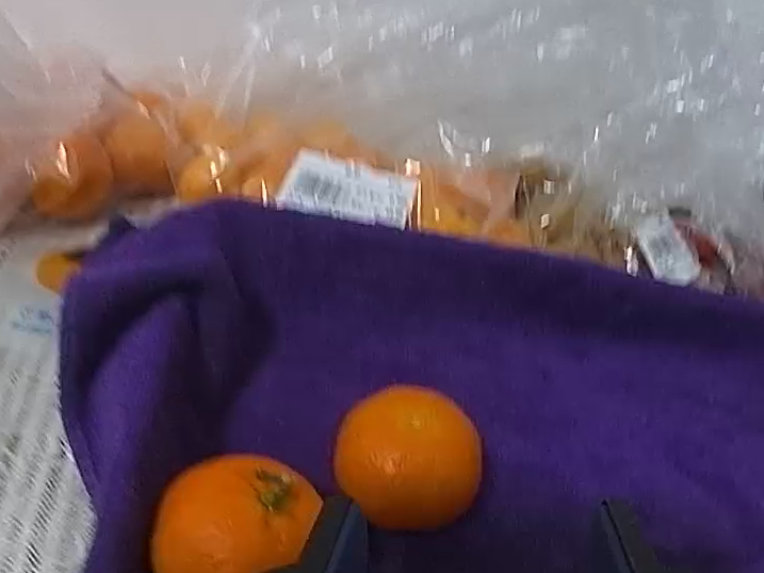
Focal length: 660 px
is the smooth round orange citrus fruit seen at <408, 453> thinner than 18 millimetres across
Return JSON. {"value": false}
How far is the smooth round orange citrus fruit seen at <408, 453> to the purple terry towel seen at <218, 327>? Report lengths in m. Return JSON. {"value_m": 0.071}
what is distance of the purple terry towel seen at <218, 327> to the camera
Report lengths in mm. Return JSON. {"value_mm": 186}
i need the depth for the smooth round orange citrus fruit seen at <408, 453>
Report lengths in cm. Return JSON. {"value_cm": 16.5}
